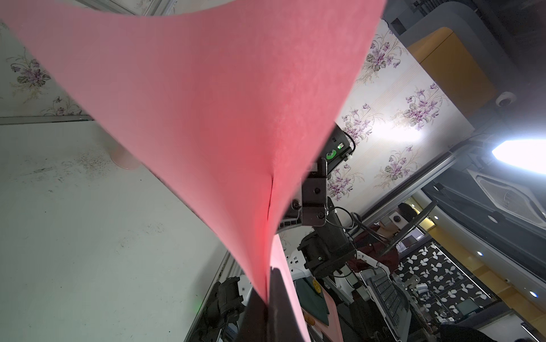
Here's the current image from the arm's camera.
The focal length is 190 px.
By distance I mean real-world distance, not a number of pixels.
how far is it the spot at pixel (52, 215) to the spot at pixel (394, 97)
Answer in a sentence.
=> The spot at pixel (394, 97) lies at a distance from the spot at pixel (52, 215) of about 1020 millimeters.
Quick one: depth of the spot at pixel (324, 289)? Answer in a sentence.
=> The spot at pixel (324, 289) is at a depth of 1220 millimeters.
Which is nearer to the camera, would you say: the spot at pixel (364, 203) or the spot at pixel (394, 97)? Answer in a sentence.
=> For the spot at pixel (364, 203) versus the spot at pixel (394, 97), closer to the camera is the spot at pixel (394, 97).
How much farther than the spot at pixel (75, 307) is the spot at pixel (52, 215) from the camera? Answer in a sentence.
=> The depth gap between the spot at pixel (75, 307) and the farther spot at pixel (52, 215) is 68 millimeters.
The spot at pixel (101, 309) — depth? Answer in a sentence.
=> The spot at pixel (101, 309) appears at a camera distance of 410 millimeters.
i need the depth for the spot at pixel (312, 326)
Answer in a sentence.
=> The spot at pixel (312, 326) lies at roughly 850 millimeters from the camera.
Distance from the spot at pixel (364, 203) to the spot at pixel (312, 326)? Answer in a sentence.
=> The distance from the spot at pixel (312, 326) to the spot at pixel (364, 203) is 564 millimeters.
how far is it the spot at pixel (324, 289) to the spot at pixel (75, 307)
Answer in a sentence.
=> The estimated distance from the spot at pixel (75, 307) to the spot at pixel (324, 289) is 1206 millimeters.
